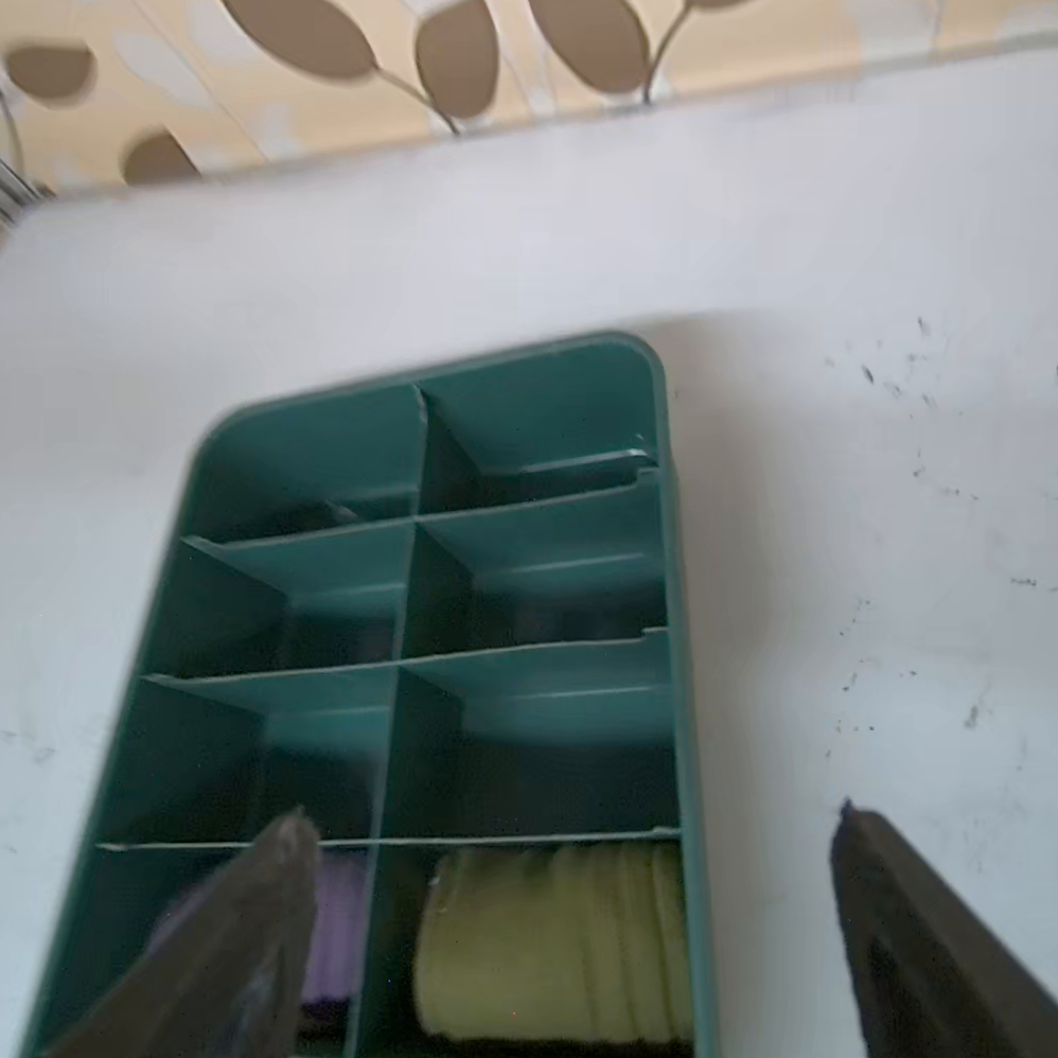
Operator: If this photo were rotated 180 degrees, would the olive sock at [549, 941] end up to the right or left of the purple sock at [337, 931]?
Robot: left
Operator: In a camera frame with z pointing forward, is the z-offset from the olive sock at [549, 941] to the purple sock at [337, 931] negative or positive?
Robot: negative
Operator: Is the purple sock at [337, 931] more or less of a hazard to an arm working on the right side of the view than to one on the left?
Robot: less
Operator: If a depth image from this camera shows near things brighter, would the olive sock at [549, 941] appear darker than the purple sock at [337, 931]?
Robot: yes
